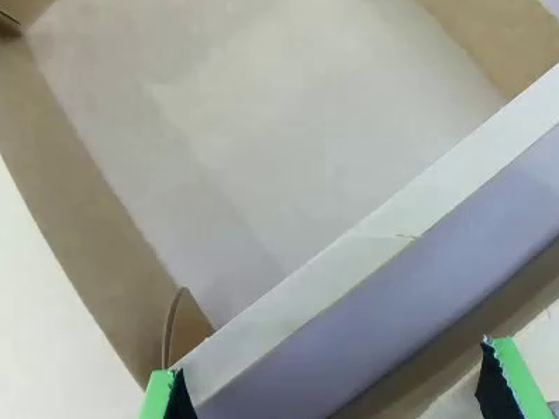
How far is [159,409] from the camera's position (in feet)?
0.379

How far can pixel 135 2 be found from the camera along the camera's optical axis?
27.0cm

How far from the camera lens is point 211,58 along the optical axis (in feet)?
0.847

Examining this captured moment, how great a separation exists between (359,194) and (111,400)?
0.143 m

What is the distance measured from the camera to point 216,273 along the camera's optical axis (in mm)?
247

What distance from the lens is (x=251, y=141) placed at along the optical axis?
0.820 feet

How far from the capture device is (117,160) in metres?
0.261

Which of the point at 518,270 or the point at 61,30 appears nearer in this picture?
the point at 518,270

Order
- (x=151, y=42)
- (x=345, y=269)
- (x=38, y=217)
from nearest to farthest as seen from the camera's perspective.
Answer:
1. (x=345, y=269)
2. (x=38, y=217)
3. (x=151, y=42)

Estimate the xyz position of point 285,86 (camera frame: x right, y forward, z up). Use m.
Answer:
(0.003, 0.250, 0.061)

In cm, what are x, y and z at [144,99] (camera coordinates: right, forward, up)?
(-7.2, 26.2, 5.9)

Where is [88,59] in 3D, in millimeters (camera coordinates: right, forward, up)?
(-110, 271, 86)

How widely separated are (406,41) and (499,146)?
116 millimetres

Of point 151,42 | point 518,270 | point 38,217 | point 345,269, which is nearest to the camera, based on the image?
point 345,269

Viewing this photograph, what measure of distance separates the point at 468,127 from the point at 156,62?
16.4cm

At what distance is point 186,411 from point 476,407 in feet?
0.283

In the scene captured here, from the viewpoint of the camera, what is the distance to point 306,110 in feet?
0.810

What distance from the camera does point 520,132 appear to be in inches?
5.73

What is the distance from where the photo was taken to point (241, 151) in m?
0.250

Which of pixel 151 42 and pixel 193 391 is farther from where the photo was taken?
pixel 151 42

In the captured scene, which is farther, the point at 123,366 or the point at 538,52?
the point at 538,52

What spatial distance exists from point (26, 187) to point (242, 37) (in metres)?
0.136

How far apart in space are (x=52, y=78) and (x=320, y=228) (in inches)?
7.04
